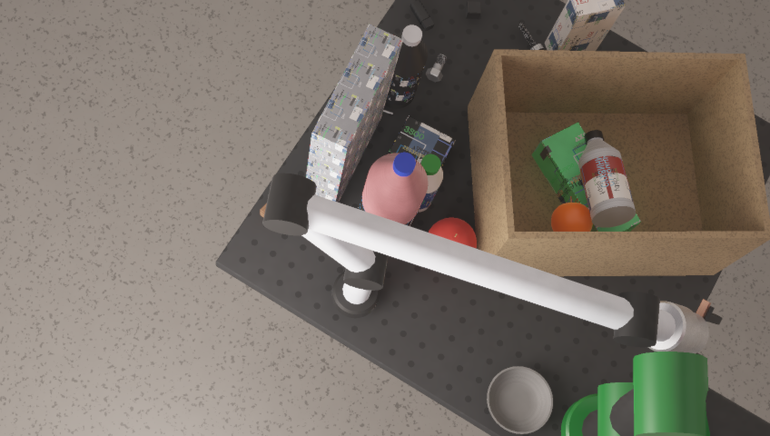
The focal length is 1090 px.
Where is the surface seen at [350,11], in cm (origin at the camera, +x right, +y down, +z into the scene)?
(-8.7, -51.2, 269.0)

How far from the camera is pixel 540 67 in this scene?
5.561ft

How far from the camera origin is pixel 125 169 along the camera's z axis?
8.206 ft

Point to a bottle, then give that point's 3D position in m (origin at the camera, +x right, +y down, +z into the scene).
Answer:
(408, 68), at (0.036, -0.234, 1.700)

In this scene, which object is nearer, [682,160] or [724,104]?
[724,104]

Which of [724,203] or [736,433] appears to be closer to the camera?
[736,433]

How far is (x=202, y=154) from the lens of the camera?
8.310 ft

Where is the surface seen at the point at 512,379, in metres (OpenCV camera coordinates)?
(0.202, 0.255, 1.717)

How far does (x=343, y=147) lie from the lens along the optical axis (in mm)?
1496

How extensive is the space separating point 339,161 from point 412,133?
0.930ft

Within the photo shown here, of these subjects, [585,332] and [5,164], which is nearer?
[585,332]

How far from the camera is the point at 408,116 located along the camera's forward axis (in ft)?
5.941

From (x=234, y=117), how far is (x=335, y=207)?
127.1 centimetres

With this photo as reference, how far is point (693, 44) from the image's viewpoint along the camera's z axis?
2772 millimetres

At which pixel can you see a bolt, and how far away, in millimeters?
(437, 69), 1846 millimeters

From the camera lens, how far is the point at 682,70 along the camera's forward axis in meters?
1.724

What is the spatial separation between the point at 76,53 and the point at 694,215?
1.504 m

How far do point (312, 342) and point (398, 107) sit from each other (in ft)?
2.539

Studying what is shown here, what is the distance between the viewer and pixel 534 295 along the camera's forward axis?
1.417m
